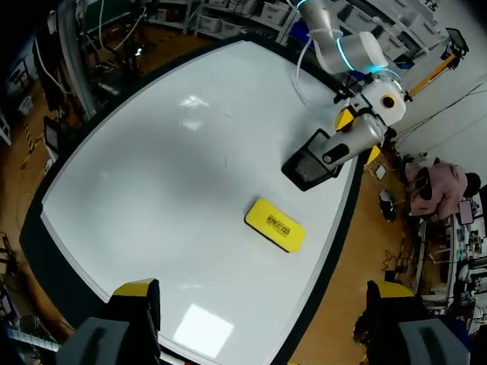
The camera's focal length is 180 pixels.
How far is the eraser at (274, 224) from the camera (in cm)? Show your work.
Real size ≈ 11.3 cm
Edge pixels: (250, 207), (302, 244)
Apparent size = √((302 - 250)² + (244 - 207)²) = 64 px
Depth = focal length · real size / apparent size = 180 · 11.3 / 64 = 31.8 cm
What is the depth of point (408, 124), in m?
1.735
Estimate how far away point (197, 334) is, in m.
0.236
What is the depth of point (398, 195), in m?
1.853
